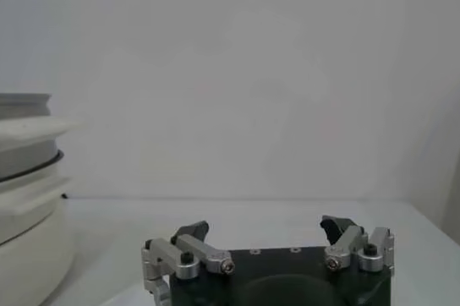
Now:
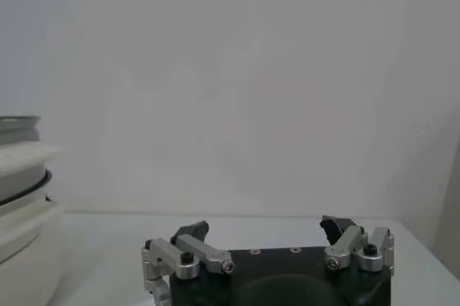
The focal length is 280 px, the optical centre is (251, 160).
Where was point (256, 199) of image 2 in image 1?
[264, 183]
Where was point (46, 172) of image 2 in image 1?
[59, 151]
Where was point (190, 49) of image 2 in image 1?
[197, 31]
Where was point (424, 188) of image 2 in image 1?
[433, 169]
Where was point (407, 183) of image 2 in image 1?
[415, 164]
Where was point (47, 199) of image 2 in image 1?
[60, 176]
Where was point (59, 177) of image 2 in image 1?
[67, 163]
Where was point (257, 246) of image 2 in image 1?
[267, 226]
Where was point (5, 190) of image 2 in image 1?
[20, 163]
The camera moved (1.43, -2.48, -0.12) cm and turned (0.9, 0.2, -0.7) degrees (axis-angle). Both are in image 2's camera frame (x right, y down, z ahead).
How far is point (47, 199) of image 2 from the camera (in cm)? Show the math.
Match in image 1: (60, 176)
Lens distortion: small
Without the rotation = (60, 176) rotated by (-0.9, -0.2, 0.7) degrees = (58, 178)
Shift in y = 178 - 199 = -21 px
Pixels from centre = 178 - 160 = 18 px
Depth = (focal length * move down - pixels from centre * move ahead) / shift = (280 * (-2.48) - 18 * (-0.12)) / (-21) = (-694.4 - (-2.16)) / (-21) = -692.24 / (-21) = 33.0 cm
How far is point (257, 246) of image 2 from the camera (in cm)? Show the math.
Match in image 1: (267, 226)
Lens distortion: small
Without the rotation = (267, 226) rotated by (-0.9, -0.2, 0.7) degrees = (265, 231)
Shift in y = 231 - 246 = -15 px
Pixels from centre = 231 - 160 = 71 px
Depth = (focal length * move down - pixels from centre * move ahead) / shift = (280 * (-2.48) - 71 * (-0.12)) / (-15) = (-694.4 - (-8.52)) / (-15) = -685.88 / (-15) = 45.7 cm
